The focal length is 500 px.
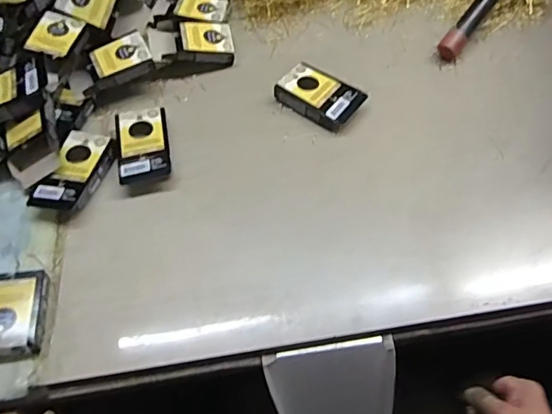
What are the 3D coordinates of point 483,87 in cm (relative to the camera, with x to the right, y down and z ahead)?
(25.5, -14.7, 59.7)

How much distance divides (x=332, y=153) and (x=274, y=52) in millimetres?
180

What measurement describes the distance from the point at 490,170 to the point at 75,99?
0.475 m

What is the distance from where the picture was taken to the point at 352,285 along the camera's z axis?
471 mm

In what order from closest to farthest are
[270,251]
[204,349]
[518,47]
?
1. [204,349]
2. [270,251]
3. [518,47]

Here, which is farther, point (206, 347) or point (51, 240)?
point (51, 240)

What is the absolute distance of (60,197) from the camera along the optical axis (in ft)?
1.730

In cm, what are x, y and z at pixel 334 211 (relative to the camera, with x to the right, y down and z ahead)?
(6.1, 0.4, 52.0)

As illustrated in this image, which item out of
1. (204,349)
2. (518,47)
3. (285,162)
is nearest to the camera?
(204,349)

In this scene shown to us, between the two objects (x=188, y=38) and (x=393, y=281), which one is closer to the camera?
(x=393, y=281)

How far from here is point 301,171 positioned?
1.816ft

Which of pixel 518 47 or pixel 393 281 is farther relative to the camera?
pixel 518 47

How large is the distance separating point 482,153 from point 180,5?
42.3cm

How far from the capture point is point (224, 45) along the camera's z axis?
62.9 cm

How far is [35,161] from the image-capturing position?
0.565 metres

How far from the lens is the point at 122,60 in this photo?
0.591m

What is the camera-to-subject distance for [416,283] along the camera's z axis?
1.533ft

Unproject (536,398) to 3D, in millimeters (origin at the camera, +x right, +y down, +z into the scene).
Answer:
(255, 188, 476)

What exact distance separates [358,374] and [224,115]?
32.8 centimetres

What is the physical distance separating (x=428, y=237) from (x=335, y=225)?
0.094m

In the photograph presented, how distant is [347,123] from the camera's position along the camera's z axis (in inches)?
22.68

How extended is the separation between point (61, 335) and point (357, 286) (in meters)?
0.271

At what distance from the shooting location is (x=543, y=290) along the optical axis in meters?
0.453
